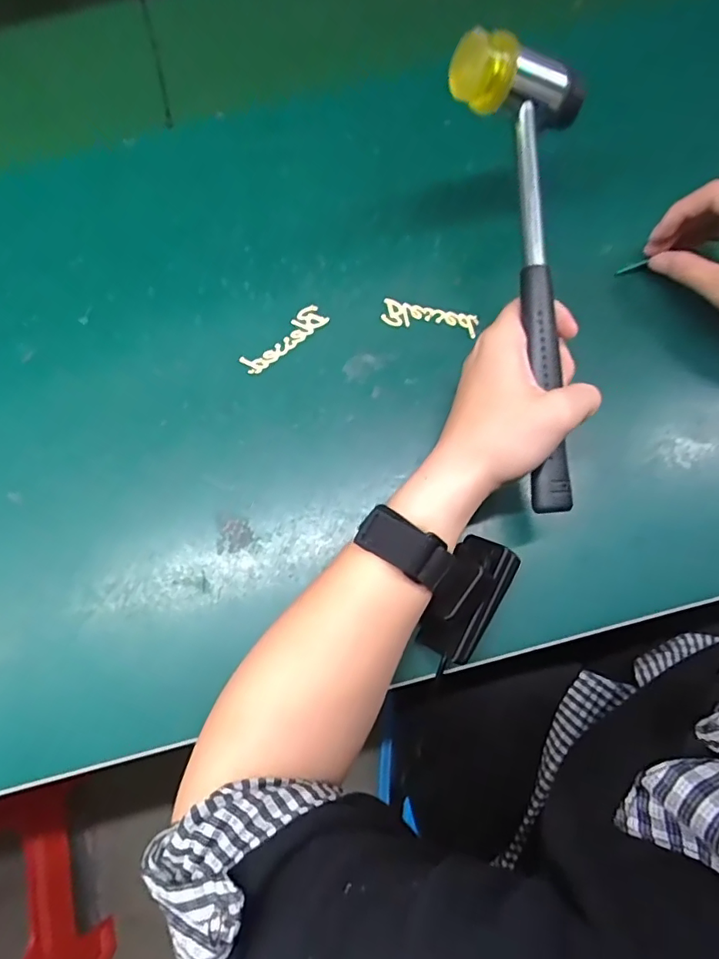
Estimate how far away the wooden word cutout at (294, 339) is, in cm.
37.7
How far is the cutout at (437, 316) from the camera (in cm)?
37.7
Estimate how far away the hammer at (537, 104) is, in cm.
30.2
